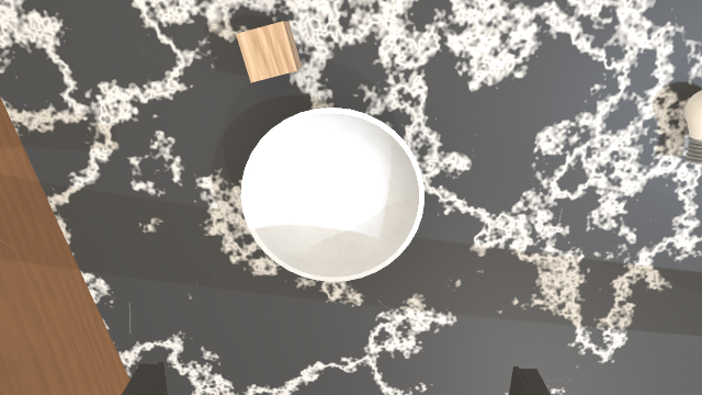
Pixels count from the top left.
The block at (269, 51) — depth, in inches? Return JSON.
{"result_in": 10.4}
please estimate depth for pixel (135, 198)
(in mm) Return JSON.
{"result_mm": 316}
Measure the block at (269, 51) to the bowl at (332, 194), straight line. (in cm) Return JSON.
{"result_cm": 9.3}
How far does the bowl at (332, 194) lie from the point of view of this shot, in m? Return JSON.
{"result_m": 0.311}
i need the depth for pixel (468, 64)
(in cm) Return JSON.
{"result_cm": 29.0}
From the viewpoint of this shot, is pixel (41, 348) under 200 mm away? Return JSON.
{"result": false}
